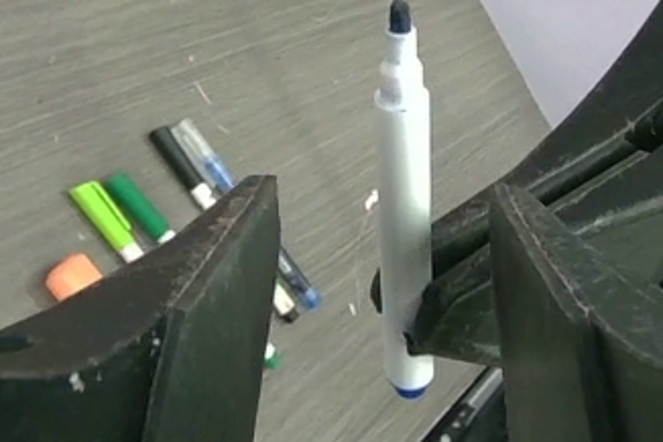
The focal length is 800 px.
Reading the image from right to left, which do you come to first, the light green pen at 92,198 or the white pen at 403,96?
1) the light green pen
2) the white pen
2)

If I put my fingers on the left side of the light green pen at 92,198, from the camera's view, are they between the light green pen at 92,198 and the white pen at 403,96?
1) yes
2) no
2)

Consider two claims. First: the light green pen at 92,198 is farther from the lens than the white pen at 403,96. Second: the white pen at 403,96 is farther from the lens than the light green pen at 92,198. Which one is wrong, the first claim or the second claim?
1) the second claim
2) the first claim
1)

